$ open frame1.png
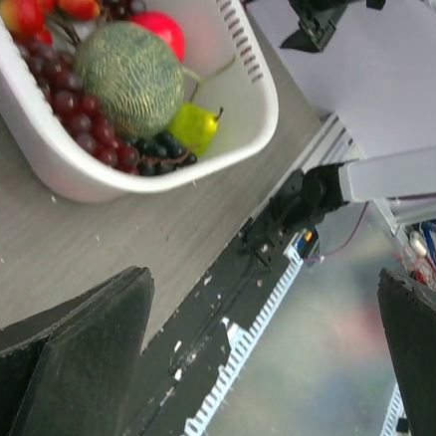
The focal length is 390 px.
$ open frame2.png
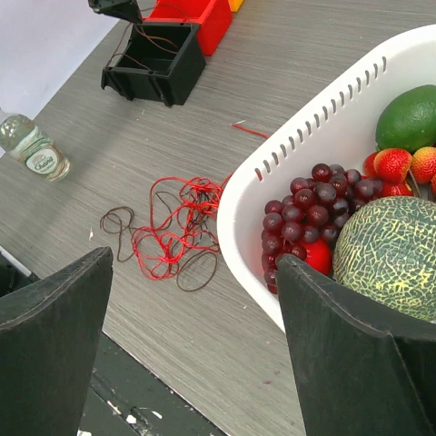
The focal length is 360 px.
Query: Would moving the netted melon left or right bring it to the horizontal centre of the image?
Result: Left
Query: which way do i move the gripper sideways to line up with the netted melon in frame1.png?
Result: Left
